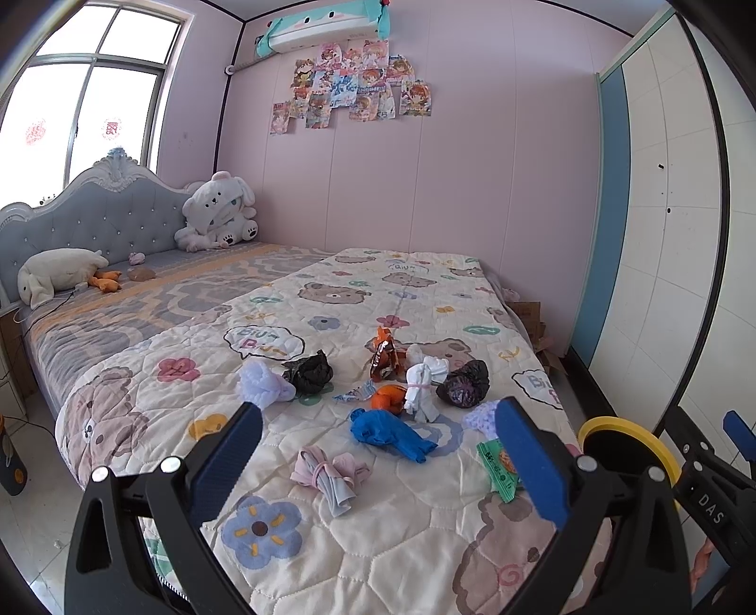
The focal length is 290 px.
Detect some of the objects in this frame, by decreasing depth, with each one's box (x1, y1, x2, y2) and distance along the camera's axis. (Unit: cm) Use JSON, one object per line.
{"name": "white plush toy", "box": [174, 171, 258, 252], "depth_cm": 180.0}
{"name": "cardboard box", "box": [536, 350, 566, 375], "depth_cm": 155.0}
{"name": "cardboard box", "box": [507, 302, 543, 345], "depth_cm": 151.1}
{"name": "white cloth", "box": [406, 344, 449, 384], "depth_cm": 48.7}
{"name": "black plastic bag", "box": [283, 350, 333, 395], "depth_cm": 41.4}
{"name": "black plastic bag", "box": [437, 360, 490, 409], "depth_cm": 40.9}
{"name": "white cloth", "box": [404, 362, 440, 422], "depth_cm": 38.7}
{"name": "white cloth", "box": [239, 360, 296, 411], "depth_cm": 34.9}
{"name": "blue cloth", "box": [350, 409, 438, 463], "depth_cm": 32.1}
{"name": "green snack wrapper", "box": [477, 439, 519, 502], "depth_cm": 26.2}
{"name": "pink and grey cloth", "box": [291, 446, 371, 517], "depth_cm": 24.1}

